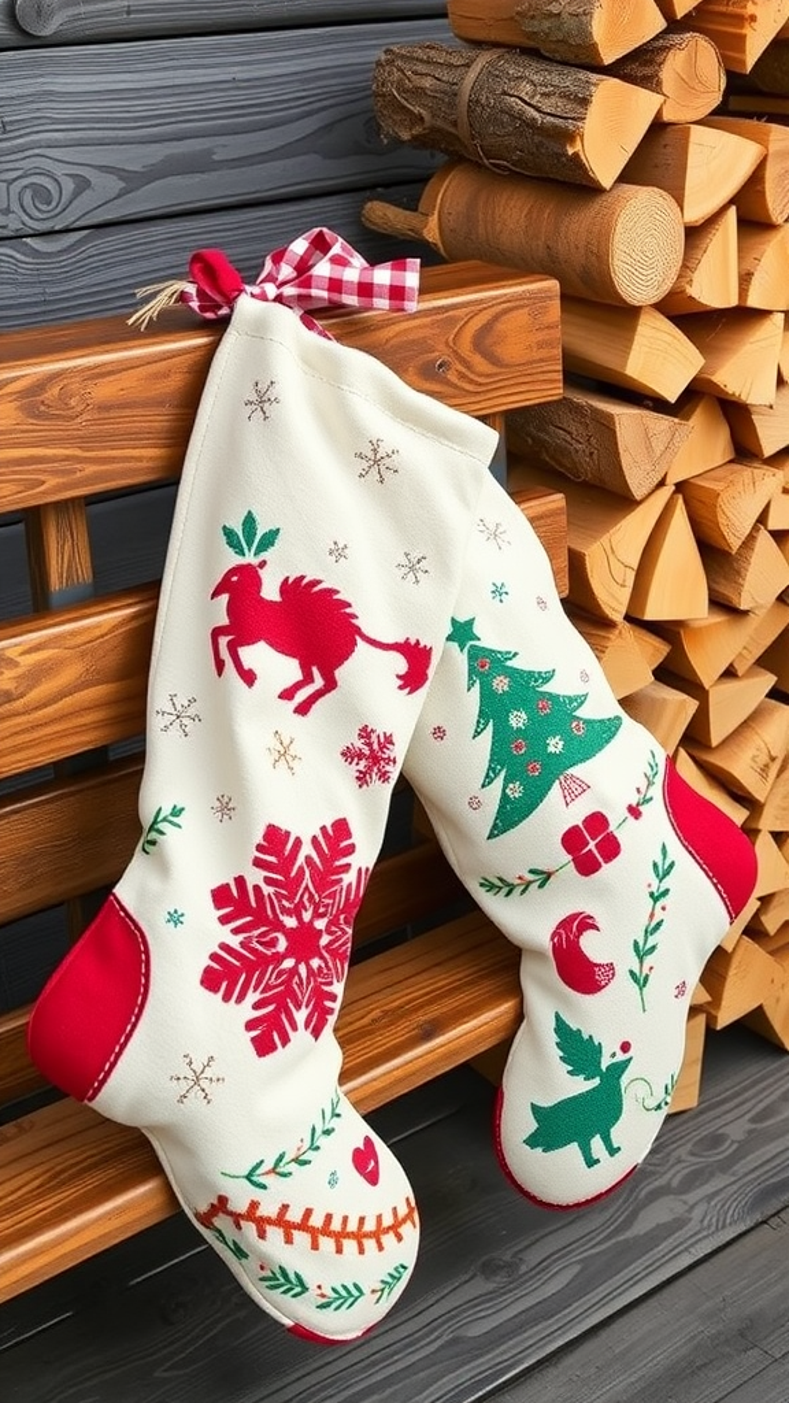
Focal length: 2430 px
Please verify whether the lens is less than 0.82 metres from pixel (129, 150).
Nope
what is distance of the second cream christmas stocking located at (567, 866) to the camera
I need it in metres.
Roughly 1.361 metres from the viewpoint.
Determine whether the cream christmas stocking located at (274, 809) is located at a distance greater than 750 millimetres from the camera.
Yep
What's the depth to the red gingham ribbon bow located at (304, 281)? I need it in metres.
Estimated at 1.284 metres.
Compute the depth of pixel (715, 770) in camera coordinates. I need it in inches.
Roughly 64.3 inches from the viewpoint.
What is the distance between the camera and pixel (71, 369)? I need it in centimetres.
Roughly 120.7 centimetres from the viewpoint.
